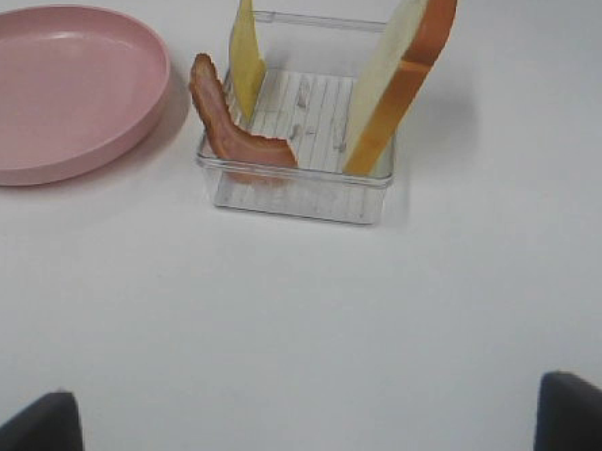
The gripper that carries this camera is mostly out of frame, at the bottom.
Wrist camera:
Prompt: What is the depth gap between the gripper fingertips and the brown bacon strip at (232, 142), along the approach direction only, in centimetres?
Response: 36.1 cm

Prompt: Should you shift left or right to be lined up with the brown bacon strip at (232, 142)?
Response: left

